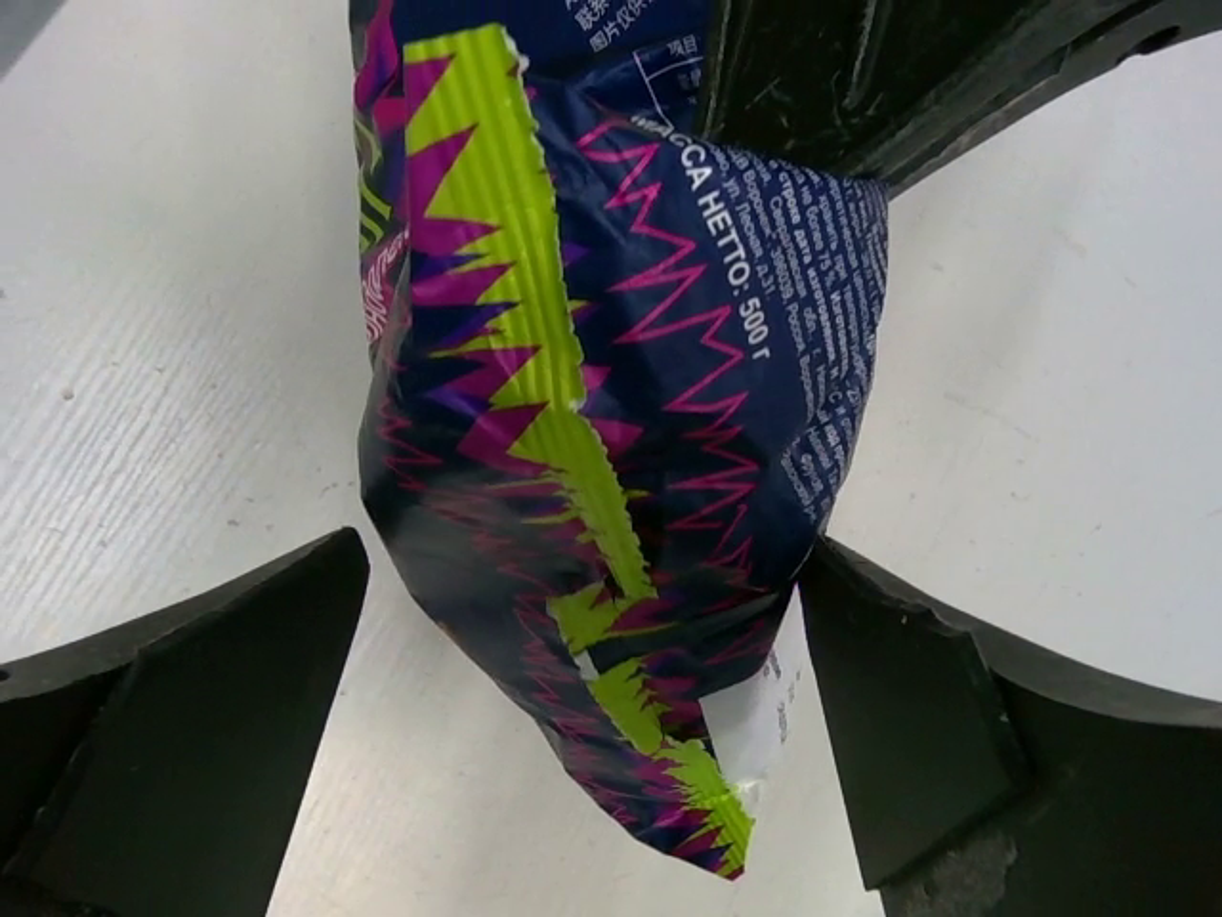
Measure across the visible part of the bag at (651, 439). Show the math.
True size ≈ 7.9 cm
Opposite edges: (359, 439), (856, 439)
Size in the image = 856 - 359 = 497 px
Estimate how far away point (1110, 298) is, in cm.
40.3
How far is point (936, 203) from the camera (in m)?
0.37
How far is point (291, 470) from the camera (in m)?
0.27
